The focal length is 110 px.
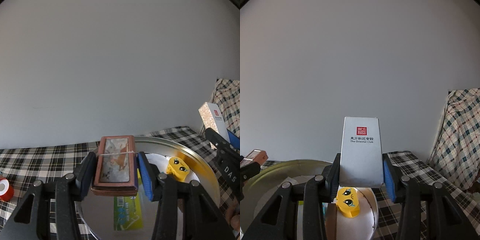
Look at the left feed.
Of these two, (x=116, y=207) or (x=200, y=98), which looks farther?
(x=200, y=98)

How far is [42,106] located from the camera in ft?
0.880

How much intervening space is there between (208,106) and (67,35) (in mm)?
361

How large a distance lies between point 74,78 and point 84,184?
10.94 inches

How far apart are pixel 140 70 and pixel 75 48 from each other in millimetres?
202

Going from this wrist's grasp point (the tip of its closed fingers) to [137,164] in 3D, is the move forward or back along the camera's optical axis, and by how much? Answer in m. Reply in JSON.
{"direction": "back", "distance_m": 0.022}

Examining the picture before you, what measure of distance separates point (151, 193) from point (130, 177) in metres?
0.028

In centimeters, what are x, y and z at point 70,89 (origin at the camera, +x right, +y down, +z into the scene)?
(-13.4, -8.4, 28.2)

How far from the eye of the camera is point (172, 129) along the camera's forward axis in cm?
45.1

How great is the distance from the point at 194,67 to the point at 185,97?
0.152 meters

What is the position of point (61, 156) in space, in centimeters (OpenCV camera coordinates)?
(-16.6, 10.3, 27.7)

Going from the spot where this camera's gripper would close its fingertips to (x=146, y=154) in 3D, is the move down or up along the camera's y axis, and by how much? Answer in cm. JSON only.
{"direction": "down", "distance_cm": 5.2}

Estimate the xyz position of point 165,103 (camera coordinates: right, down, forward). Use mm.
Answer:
(170, -64, 399)

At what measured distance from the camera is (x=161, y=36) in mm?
289

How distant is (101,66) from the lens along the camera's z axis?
0.932 ft

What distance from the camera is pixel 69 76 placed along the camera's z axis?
0.267 metres

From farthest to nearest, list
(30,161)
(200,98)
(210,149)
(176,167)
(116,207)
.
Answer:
(200,98) → (210,149) → (30,161) → (176,167) → (116,207)

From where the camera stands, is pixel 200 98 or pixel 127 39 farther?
pixel 200 98

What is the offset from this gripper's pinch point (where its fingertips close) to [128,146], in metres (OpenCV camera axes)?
(0.014, -0.014, -0.013)

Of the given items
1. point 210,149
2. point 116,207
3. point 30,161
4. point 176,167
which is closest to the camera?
point 116,207

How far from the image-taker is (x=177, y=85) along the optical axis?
387 millimetres

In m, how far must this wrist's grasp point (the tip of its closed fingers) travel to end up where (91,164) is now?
0.040

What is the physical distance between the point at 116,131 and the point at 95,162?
0.897 ft

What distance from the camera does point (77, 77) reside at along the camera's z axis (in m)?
0.275

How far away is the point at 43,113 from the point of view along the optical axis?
276 millimetres

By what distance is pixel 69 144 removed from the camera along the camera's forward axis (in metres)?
0.334
